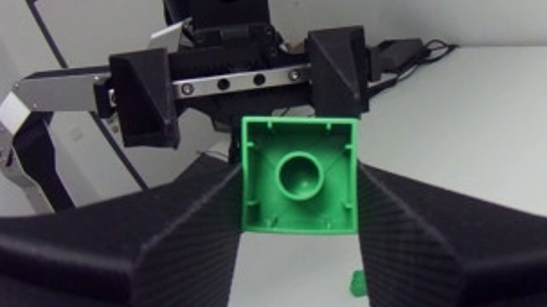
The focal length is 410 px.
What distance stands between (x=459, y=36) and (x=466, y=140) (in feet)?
1.60

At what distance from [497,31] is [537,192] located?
560mm

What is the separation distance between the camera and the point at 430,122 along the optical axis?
0.77 metres

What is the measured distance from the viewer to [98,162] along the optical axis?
2.86 m

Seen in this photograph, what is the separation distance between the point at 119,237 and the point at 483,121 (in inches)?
28.05

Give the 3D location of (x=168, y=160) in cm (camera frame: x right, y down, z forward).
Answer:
(-78.4, 7.2, 300.6)

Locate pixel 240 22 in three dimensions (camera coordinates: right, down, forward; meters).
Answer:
(-0.020, -0.076, 0.230)

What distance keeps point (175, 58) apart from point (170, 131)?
41mm

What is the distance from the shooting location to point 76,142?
280.0 centimetres

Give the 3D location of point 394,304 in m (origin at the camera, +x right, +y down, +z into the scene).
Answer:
(0.023, 0.031, 0.076)

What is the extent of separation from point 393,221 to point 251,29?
6.83 inches

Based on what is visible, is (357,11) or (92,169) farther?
(92,169)

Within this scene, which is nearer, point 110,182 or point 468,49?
point 468,49

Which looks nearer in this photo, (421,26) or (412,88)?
(412,88)

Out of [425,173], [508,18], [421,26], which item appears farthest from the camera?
[421,26]

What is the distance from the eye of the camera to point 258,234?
2.657 ft

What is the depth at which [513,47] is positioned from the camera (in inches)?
31.21

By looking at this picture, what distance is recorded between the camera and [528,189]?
0.45 m

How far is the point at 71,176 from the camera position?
8.615ft

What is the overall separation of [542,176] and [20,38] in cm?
320.4

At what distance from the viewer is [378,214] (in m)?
0.09

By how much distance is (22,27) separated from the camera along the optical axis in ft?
8.39

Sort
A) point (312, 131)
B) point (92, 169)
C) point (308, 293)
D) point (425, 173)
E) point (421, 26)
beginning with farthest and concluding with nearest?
point (92, 169), point (421, 26), point (425, 173), point (308, 293), point (312, 131)
